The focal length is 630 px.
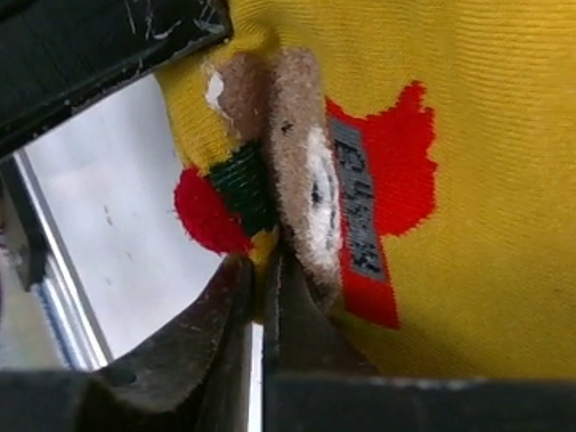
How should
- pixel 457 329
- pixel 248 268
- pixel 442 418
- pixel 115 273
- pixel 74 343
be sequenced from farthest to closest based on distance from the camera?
pixel 74 343 > pixel 115 273 > pixel 248 268 > pixel 457 329 > pixel 442 418

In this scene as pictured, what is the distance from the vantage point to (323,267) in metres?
0.122

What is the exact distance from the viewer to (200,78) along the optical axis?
12.1 centimetres

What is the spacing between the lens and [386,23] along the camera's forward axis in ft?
0.305

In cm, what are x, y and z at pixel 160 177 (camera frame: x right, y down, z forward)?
(-4.2, -1.3, 20.7)

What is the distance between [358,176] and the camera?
0.107 m

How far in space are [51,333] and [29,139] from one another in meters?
0.299

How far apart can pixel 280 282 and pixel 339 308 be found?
13 mm

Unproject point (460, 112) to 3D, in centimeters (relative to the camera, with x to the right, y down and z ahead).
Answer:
(2.4, -1.4, 8.6)

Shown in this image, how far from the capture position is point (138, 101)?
0.205m

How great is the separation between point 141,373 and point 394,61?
0.057 metres

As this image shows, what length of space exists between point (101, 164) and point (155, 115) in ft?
0.220

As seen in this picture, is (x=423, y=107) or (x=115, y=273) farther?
(x=115, y=273)

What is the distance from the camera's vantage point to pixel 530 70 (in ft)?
0.244

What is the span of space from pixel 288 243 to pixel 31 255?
0.288 metres

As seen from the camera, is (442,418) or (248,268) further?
(248,268)

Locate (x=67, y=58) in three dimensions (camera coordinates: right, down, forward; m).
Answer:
(-0.043, -0.031, 0.121)

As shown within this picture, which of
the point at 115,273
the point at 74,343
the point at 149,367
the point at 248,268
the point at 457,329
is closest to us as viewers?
the point at 149,367

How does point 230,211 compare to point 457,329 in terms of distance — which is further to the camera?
point 230,211

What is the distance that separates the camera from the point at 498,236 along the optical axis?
0.286ft

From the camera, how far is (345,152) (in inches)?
4.24

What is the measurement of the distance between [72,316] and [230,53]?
275 mm

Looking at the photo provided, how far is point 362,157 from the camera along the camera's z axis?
0.343ft
